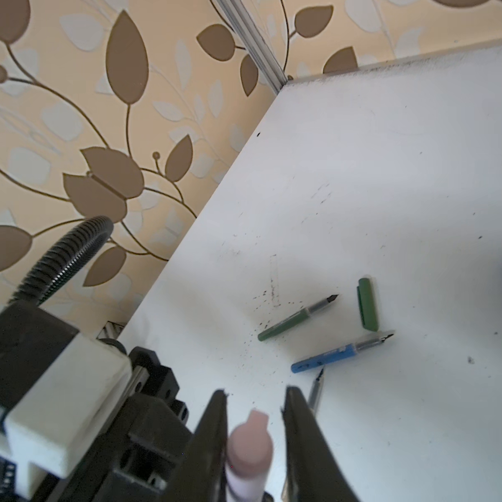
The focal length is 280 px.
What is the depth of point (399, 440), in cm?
25.1
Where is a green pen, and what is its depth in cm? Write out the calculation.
Position in the image: (297, 318)
Edges: (259, 340), (337, 294)
Size in the image = sqrt((337 - 259)**2 + (340 - 294)**2) = 91 px
Physical size ~ 12.1 cm
Distance from the camera = focal length * physical size / size in the image = 280 * 12.1 / 91 = 37.2 cm
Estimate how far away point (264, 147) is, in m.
0.629
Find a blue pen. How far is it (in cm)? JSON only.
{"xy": [332, 354], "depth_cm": 31.2}
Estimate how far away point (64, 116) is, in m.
0.531
